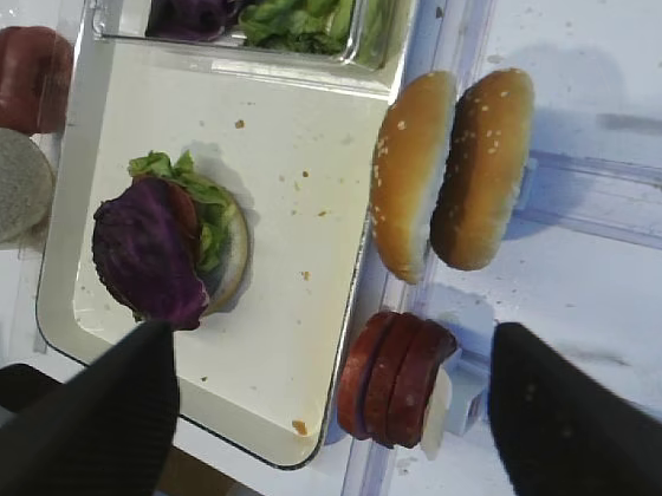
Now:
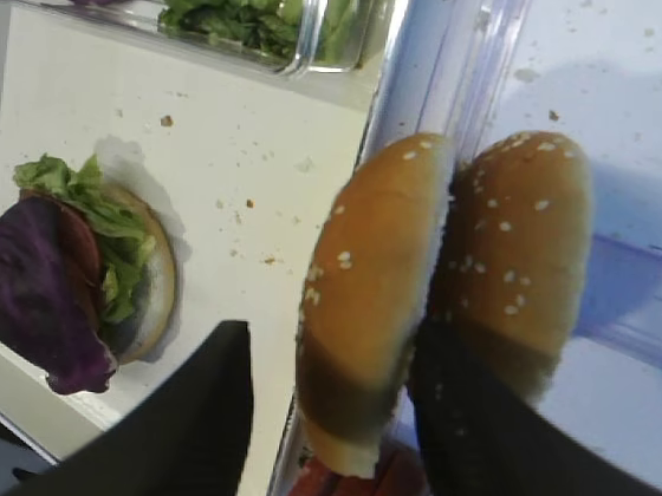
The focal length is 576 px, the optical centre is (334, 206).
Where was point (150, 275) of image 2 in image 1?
[231, 235]
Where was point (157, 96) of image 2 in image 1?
[232, 107]
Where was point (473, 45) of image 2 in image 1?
[459, 43]
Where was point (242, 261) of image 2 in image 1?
[301, 217]
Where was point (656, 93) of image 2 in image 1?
[577, 60]
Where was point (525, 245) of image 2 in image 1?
[496, 115]
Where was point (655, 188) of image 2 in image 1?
[584, 119]
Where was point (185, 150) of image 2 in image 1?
[254, 143]
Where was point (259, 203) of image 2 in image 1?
[312, 173]
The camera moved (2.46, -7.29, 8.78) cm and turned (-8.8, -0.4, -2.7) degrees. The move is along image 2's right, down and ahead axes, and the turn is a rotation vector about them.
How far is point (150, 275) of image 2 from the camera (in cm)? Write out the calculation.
In image 1: (231, 235)
Lens distortion: small
Without the rotation = (231, 235) rotated by (8.8, 0.4, 2.7) degrees = (236, 142)
Shift in y = 142 - 275 = -133 px
Pixels from centre = 142 - 206 = -64 px
Depth = (focal length * move down - pixels from centre * move ahead) / shift = (576 * (-7.29) - (-64) * 8.78) / (-133) = (-4199.04 - (-561.92)) / (-133) = -3637.12 / (-133) = 27.3 cm
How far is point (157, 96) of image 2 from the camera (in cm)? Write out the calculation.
In image 1: (232, 107)
Lens distortion: small
Without the rotation = (232, 107) rotated by (8.8, 0.4, 2.7) degrees = (239, 8)
Shift in y = 8 - 96 = -88 px
Pixels from centre = 8 - 206 = -198 px
Depth = (focal length * move down - pixels from centre * move ahead) / shift = (576 * (-7.29) - (-198) * 8.78) / (-88) = (-4199.04 - (-1738.44)) / (-88) = -2460.6 / (-88) = 28.0 cm
